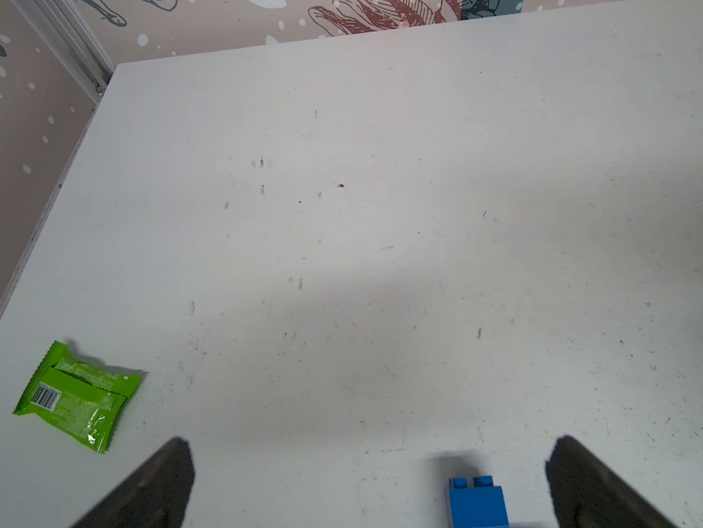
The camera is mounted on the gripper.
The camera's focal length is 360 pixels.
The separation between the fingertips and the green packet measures 29.7 centimeters.
